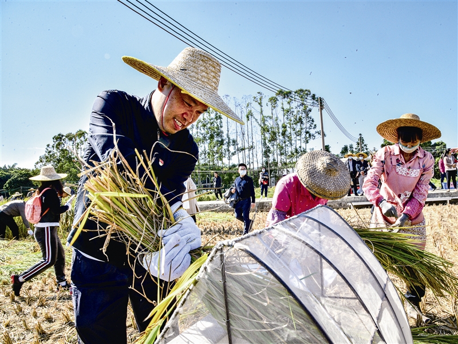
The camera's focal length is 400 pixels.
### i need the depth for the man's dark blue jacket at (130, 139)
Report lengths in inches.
54.9 inches

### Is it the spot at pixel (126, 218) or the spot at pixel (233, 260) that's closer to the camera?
the spot at pixel (233, 260)

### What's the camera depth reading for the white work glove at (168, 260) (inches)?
46.5 inches

